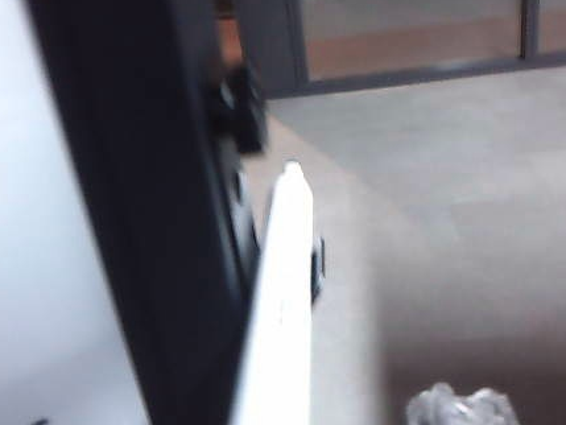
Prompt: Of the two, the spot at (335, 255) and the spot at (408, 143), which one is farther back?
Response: Of the spot at (335, 255) and the spot at (408, 143), the more remote from the camera is the spot at (408, 143).

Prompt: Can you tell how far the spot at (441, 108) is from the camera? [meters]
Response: The z-distance from the camera to the spot at (441, 108) is 2.59 m.

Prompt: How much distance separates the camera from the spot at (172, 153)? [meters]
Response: The camera is separated from the spot at (172, 153) by 0.12 m.

